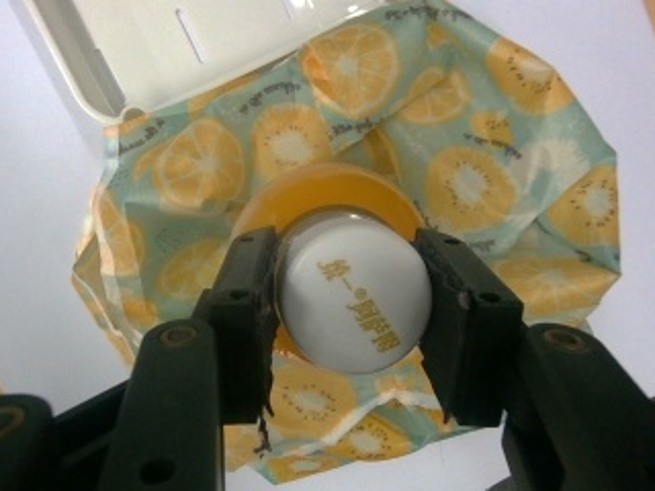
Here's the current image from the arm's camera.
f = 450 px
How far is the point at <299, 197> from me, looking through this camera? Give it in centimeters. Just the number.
12.4
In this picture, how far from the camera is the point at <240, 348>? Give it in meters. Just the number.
0.077
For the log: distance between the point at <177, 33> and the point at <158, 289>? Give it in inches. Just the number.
6.2
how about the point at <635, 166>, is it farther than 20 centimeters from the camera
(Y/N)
Y
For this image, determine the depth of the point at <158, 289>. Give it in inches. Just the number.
10.2
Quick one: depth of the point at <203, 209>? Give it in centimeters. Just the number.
20.4
